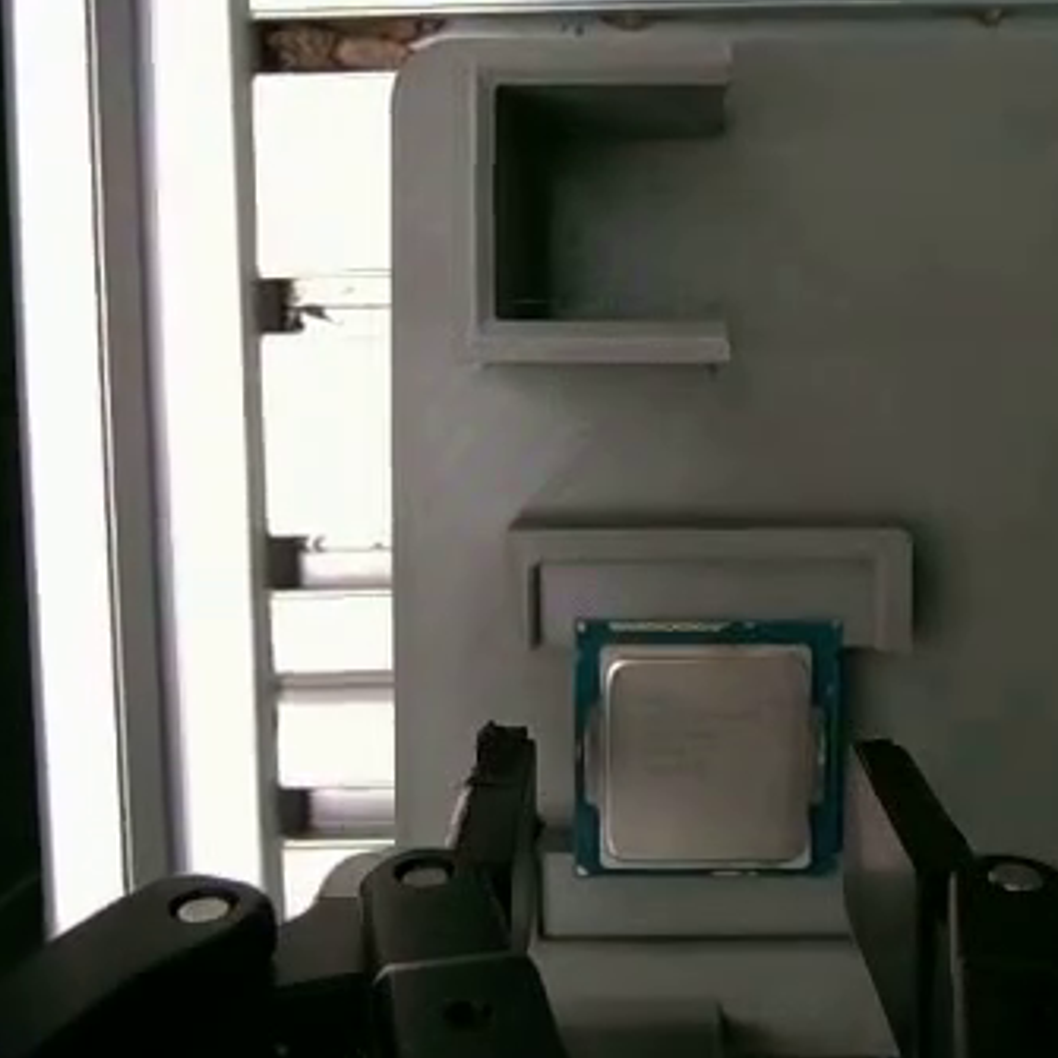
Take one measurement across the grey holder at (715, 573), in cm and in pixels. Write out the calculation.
Physical span ≈ 5.5 cm
Edges: (519, 590), (911, 590)
Apparent span = 911 − 519 = 392 px
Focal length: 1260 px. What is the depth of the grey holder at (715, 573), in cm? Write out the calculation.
Distance from the camera = focal length × physical span / apparent span = 1260 × 5.5 / 392 = 17.7 cm
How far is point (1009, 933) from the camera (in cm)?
10.0
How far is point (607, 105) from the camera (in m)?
0.163
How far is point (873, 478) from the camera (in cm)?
18.8
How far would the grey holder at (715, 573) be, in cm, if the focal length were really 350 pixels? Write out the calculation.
Distance from the camera = focal length × physical span / apparent span = 350 × 5.5 / 392 = 4.9 cm
